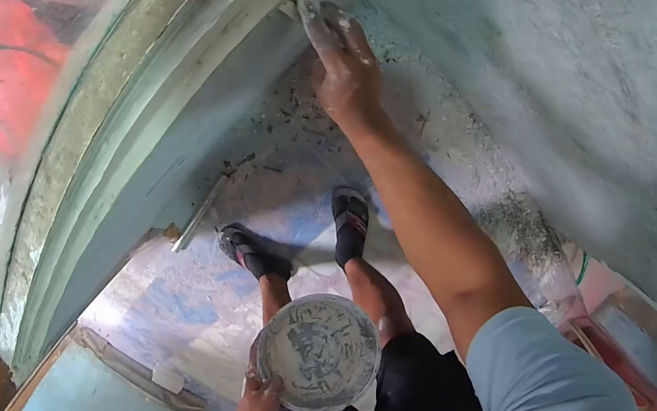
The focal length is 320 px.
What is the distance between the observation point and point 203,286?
1121 mm

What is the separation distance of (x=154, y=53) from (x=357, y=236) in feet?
2.80

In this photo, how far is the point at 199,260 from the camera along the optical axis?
42.48 inches

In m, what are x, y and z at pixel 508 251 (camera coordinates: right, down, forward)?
(0.708, 0.196, 1.119)

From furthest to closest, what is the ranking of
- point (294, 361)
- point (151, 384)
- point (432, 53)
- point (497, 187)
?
1. point (151, 384)
2. point (497, 187)
3. point (432, 53)
4. point (294, 361)

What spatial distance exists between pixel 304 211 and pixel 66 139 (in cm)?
83.7

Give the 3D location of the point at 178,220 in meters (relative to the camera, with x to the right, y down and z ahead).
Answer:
(-0.509, 0.062, 1.024)

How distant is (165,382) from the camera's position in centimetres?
121.7

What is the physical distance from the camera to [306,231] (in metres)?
1.05

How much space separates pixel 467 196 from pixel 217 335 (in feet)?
3.59

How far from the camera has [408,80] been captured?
2.951ft

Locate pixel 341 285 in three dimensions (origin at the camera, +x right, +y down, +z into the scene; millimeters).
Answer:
(49, 288, 1135)

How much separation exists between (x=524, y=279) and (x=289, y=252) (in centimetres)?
100.1

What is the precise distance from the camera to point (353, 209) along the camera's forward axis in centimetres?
98.8

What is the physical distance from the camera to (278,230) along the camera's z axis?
105.1cm

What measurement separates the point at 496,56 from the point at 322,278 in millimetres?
877

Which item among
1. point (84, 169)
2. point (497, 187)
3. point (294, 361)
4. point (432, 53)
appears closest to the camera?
point (84, 169)

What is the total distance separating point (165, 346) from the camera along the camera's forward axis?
121.2 centimetres

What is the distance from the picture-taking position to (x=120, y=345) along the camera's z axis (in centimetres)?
119.9

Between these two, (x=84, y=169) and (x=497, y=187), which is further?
(x=497, y=187)

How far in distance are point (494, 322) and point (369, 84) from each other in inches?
10.66

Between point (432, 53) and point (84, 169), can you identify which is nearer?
point (84, 169)
